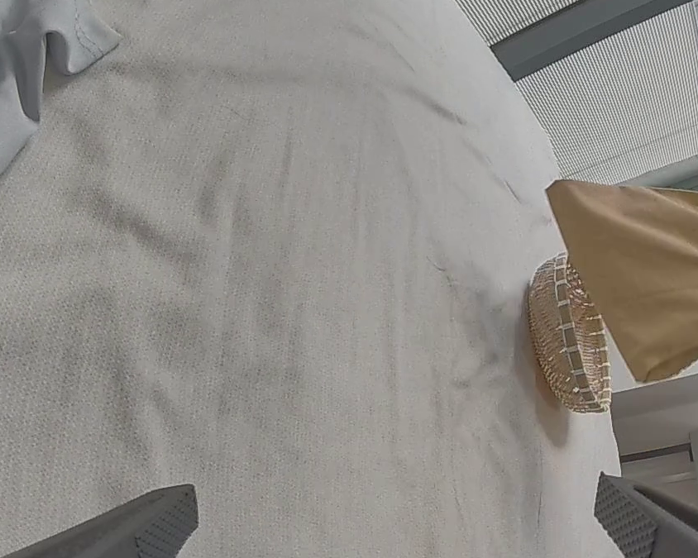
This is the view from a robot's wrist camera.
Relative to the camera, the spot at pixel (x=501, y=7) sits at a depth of 120.4 cm.
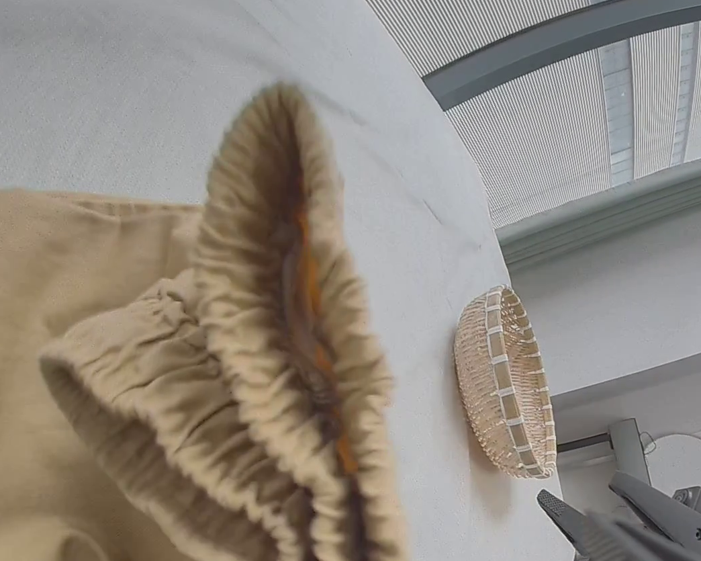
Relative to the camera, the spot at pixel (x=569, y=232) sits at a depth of 152.7 cm.
